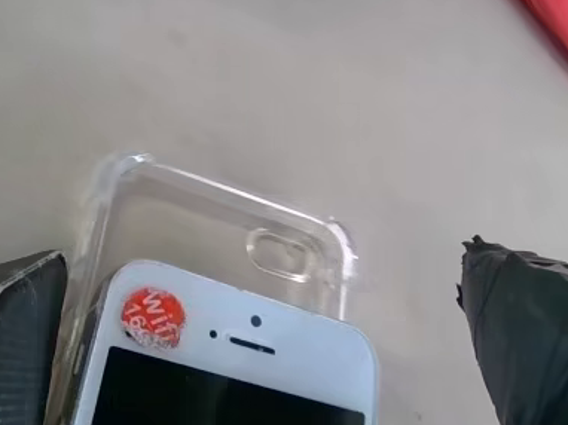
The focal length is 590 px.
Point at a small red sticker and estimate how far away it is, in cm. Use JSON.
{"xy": [153, 317], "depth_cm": 9.9}
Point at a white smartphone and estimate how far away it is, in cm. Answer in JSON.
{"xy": [234, 406], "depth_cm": 10.0}
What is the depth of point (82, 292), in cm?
11.1
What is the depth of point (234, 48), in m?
0.14
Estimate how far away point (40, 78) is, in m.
0.12
